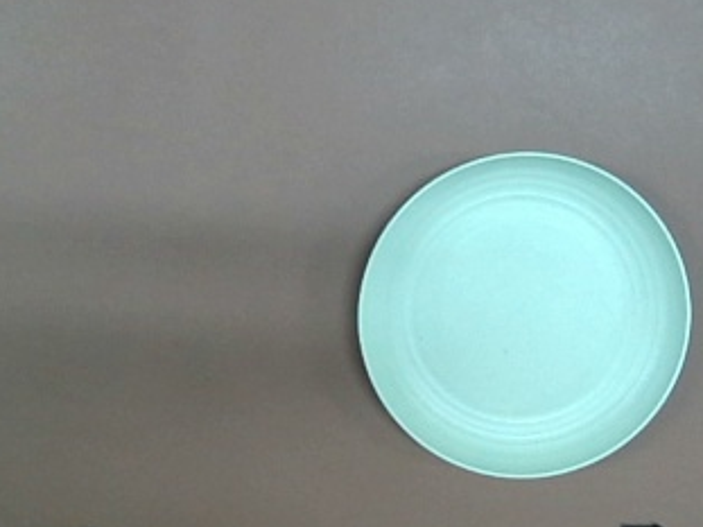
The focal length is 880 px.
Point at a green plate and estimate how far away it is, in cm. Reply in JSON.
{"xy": [527, 288], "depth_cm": 60.5}
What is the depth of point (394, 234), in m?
0.587
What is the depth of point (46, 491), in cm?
63.3
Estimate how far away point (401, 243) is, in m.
0.592
